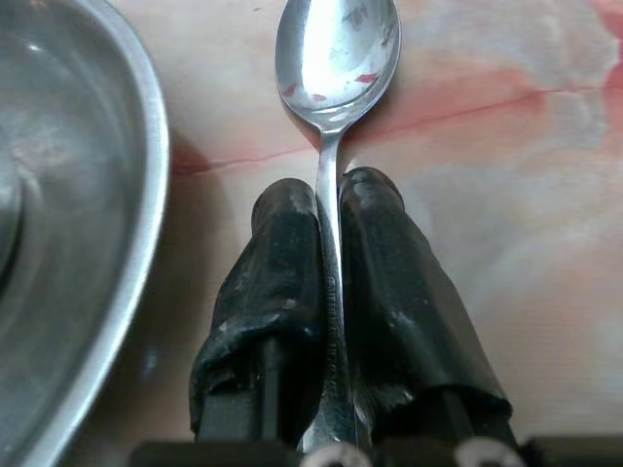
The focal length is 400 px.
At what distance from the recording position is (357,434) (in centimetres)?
7.3

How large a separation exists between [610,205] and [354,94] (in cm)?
7.3

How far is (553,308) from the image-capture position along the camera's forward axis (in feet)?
0.290

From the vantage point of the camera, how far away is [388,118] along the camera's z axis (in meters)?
0.113

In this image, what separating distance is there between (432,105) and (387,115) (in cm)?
1.4

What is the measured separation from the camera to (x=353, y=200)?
0.088 metres

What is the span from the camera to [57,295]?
98 millimetres

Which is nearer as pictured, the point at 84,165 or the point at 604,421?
the point at 604,421

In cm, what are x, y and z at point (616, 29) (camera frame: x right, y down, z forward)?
(9.9, -6.4, 12.7)

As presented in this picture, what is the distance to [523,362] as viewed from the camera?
85 millimetres

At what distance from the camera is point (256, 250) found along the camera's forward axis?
0.225ft

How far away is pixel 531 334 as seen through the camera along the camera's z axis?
0.087 meters

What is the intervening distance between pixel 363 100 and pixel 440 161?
29 millimetres

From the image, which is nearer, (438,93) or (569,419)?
(569,419)

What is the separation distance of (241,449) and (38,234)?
0.088 metres

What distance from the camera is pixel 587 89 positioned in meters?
0.117

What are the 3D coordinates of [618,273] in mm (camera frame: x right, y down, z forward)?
(70, 10, 89)

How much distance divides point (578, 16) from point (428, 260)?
0.393 feet

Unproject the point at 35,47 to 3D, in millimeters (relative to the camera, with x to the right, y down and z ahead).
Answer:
(-78, -52, 113)

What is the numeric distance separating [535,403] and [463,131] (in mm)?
71
